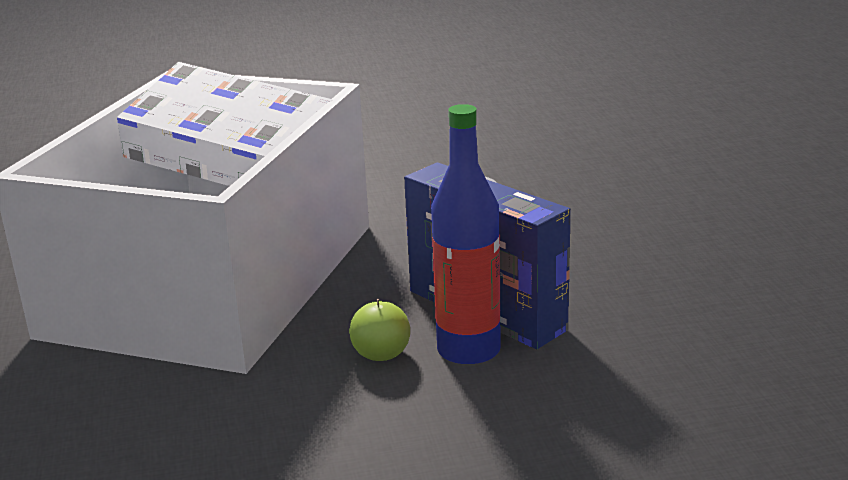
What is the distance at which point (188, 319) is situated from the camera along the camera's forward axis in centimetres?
128.8

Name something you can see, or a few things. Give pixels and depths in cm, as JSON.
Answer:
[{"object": "bottle", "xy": [466, 250], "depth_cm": 122.8}]

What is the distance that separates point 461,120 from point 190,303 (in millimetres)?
379

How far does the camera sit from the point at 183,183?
1.673 m

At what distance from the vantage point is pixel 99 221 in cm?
126.5

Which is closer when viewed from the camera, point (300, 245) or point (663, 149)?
point (300, 245)

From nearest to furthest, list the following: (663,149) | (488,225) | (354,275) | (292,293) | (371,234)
(488,225) < (292,293) < (354,275) < (371,234) < (663,149)

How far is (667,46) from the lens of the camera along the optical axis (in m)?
2.355

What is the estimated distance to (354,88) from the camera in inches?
59.80

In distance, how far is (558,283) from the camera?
1.307m

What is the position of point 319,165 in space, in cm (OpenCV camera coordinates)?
(-13.5, -9.6, 143.4)

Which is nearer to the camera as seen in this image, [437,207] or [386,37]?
[437,207]

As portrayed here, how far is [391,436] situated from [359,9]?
173.3cm

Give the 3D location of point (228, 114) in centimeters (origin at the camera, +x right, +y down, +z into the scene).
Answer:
(-25.4, -16.3, 144.1)

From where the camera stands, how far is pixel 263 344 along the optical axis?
1332mm

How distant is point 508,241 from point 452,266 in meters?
0.084

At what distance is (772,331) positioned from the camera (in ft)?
4.371

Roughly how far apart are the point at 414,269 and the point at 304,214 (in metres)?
0.158
